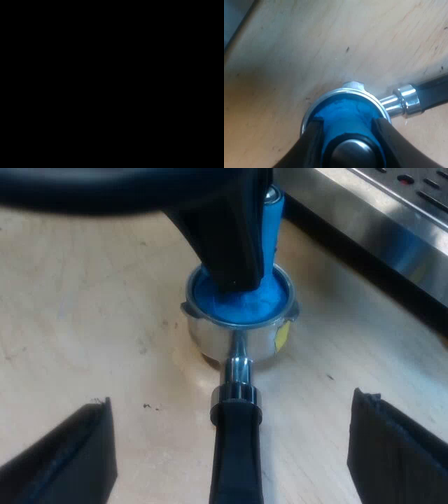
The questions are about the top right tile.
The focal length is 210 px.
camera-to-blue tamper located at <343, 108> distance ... 5.0 inches
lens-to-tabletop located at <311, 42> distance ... 6.1 inches
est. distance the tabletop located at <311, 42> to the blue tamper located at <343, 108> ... 2.3 inches
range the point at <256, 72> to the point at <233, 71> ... 0.6 inches
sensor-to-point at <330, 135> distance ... 3.9 inches
